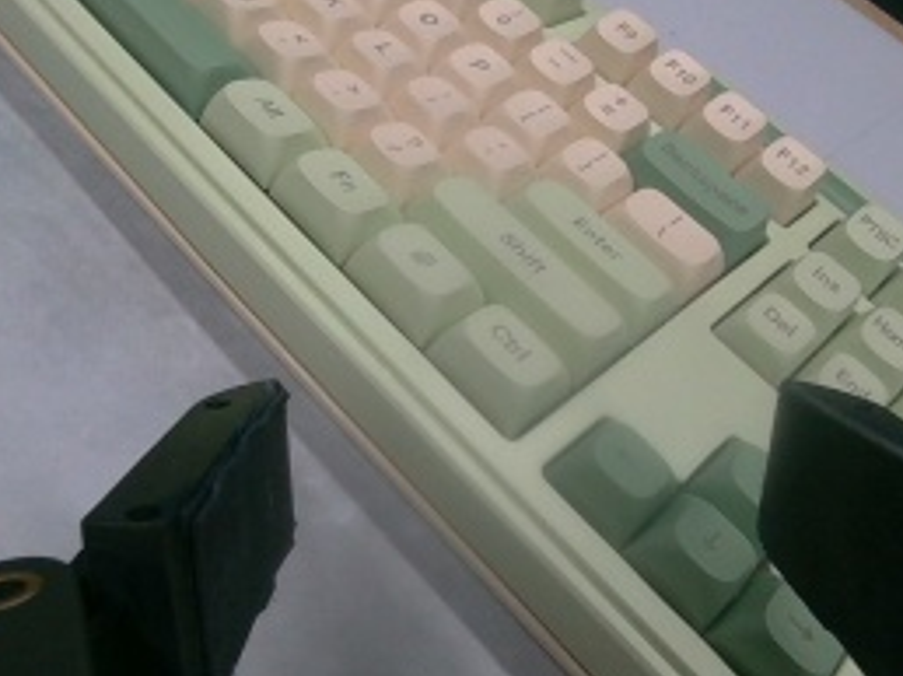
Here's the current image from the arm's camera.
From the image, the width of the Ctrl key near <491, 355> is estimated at 0.02m.
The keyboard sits 0.15m from the camera.
